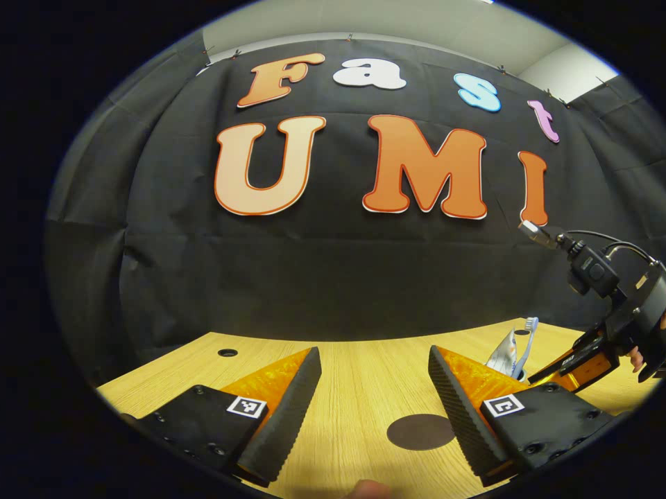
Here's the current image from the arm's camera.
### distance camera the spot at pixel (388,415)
244 mm

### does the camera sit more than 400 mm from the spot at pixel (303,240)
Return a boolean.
true

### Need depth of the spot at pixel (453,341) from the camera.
518 mm

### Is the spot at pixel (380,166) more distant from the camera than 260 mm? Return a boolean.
true

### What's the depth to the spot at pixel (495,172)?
523 mm

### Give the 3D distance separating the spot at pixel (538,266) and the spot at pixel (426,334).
504 mm

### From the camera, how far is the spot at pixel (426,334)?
588 mm

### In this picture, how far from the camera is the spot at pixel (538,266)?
533 mm

